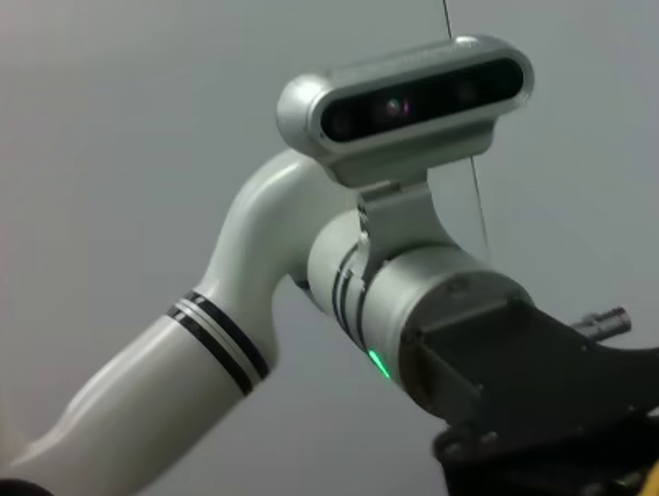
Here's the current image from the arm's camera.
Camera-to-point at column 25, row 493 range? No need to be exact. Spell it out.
forty-six centimetres

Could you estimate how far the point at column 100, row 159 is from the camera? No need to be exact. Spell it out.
eighty-one centimetres

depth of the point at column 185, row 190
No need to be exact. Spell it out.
eighty centimetres

